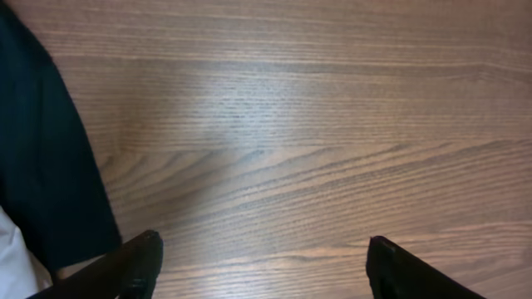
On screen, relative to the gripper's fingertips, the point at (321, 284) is lower.
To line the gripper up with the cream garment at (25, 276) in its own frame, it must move 11.6 centimeters down.
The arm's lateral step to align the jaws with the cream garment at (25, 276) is 19.6 centimeters to the left.
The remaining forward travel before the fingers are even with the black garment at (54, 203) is 12.0 centimeters.
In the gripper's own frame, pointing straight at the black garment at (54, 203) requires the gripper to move down.
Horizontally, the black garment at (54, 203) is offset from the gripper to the left.
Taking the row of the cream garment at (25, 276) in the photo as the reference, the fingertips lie above it.
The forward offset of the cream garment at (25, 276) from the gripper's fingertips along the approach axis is 7.9 centimeters.
